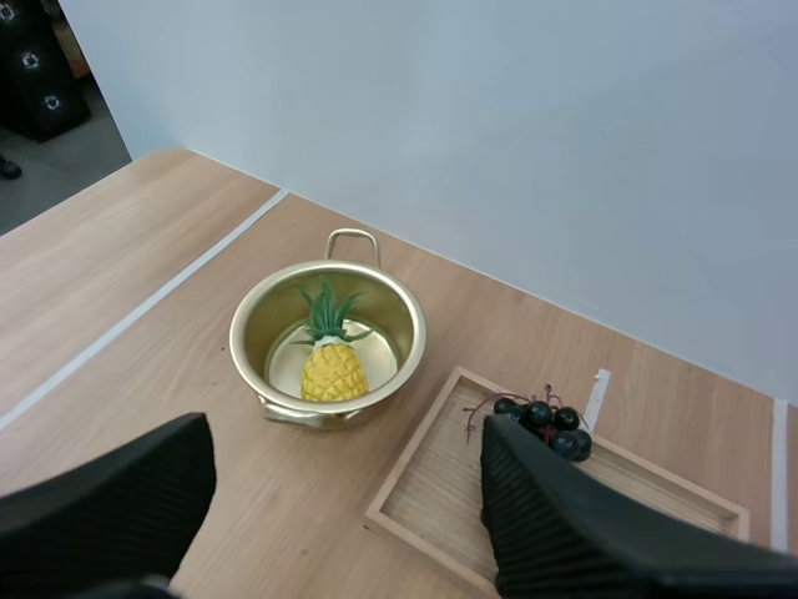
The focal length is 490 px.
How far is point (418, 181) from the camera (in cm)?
52.9
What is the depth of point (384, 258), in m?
0.58
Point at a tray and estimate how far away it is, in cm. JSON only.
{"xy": [428, 502], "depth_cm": 38.3}
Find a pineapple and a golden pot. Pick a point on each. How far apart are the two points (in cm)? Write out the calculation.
Pineapple: pixel (333, 374), depth ≈ 39.9 cm
Golden pot: pixel (267, 321), depth ≈ 45.1 cm
Difference across the image ≈ 8.1 cm
Depth difference = 45.1 − 39.9 = 5.2 cm
Total distance = √(difference across the image² + depth difference²) = √(8.1² + 5.2²) = 9.6 cm
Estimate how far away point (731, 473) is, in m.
0.42
